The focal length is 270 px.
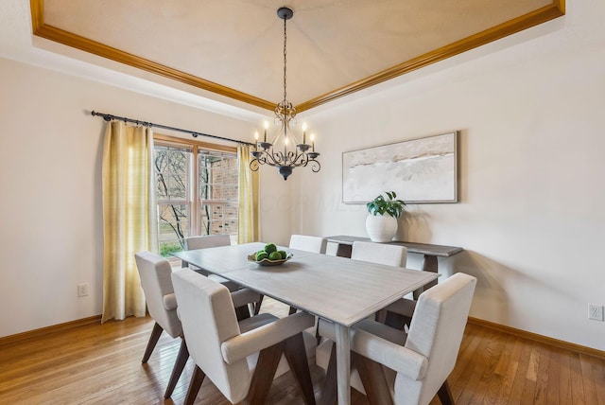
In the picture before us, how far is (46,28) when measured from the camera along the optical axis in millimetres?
2041

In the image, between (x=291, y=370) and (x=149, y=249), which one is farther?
(x=149, y=249)

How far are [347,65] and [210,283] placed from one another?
2.40m

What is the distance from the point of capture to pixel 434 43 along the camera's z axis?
2273 mm

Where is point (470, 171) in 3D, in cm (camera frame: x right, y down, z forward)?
(167, -31, 269)

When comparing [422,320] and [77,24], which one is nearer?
[422,320]

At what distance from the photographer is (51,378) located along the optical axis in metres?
1.86

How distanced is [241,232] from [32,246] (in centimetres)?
209

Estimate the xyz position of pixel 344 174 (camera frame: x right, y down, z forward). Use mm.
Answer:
(581, -385, 3734)

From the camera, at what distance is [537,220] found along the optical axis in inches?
91.9

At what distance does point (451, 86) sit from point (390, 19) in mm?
1206

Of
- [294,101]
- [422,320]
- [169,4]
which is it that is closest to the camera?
[422,320]

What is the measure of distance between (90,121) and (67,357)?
211 centimetres

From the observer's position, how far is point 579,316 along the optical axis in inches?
85.2

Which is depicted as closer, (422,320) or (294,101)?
(422,320)

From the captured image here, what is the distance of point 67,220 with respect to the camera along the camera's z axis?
8.46 feet

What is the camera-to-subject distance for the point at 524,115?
2393 mm

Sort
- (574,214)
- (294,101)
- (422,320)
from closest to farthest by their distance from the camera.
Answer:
(422,320), (574,214), (294,101)

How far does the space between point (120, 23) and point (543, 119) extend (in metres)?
3.49

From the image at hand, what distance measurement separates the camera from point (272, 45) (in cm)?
234

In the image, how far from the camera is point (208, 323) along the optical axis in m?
1.16

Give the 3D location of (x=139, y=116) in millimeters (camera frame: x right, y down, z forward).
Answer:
(-1807, -948, 2994)

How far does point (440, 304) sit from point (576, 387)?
1.67m
